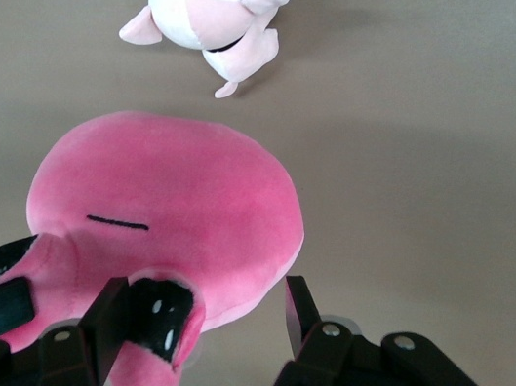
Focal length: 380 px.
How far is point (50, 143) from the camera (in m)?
0.655
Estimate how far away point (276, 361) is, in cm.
63.1
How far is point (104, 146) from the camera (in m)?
0.234
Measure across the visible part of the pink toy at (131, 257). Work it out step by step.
Real size ≈ 14.7 cm
Endpoints: (34, 178), (215, 326)
Size in pixels = √((215 − 34)² + (326 − 178)²) = 234 px
